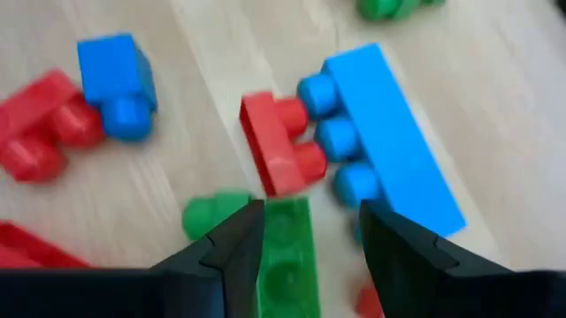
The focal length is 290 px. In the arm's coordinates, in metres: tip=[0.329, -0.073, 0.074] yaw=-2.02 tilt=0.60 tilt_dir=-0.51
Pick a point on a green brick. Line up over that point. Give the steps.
Green brick: pixel (287, 252)
Spot straight below the gripper: (300, 215)
Gap right in the image ≈ -0.007 m
Gap up in the image ≈ -0.019 m
Image right, in the arm's axes = (cos(yaw), sin(yaw)) = (cos(-2.02), sin(-2.02)) = (-0.434, -0.901)
Image up, in the arm's axes = (-sin(yaw), cos(yaw)) = (0.901, -0.434)
Move = gap right × image right + gap up × image up = -0.007 × (-0.434, -0.901) + (-0.019) × (0.901, -0.434) = (-0.014, 0.015) m
New position = tip + move = (0.329, -0.073) + (-0.014, 0.015) = (0.315, -0.058) m
Distance to move = √((-0.014)² + 0.015²) = 0.021 m
Lined up before the move (within 0.02 m)? 0.021 ≥ 0.02, so no
